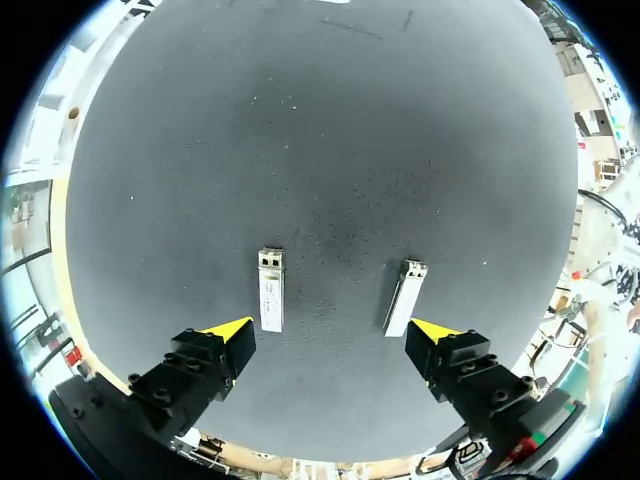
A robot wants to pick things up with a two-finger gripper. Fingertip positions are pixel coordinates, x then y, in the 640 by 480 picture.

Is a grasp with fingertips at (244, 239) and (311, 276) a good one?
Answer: Yes

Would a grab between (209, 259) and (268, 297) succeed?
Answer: No

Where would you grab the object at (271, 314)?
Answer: [[246, 290], [300, 296]]

